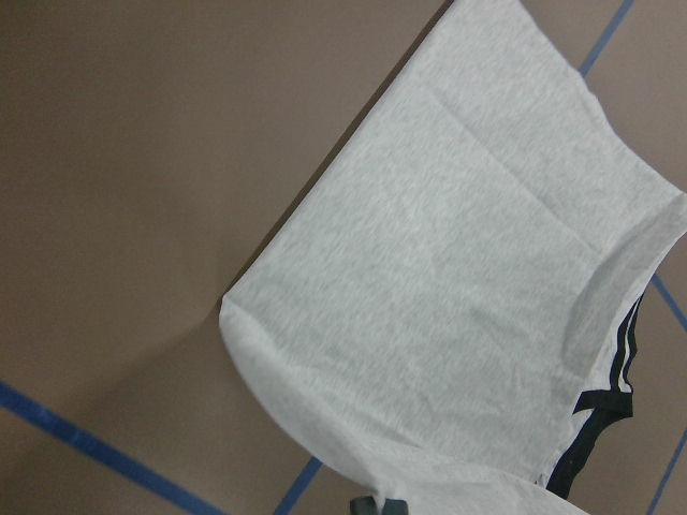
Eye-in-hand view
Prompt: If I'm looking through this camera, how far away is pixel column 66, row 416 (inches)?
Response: 10.8 in

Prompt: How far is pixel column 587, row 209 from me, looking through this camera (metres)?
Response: 0.450 m

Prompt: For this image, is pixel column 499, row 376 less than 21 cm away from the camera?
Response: no

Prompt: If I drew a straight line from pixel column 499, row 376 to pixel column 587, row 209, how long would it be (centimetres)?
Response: 17.3 cm

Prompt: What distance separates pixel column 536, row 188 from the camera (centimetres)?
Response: 42.2 cm

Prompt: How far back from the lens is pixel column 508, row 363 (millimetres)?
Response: 415 mm

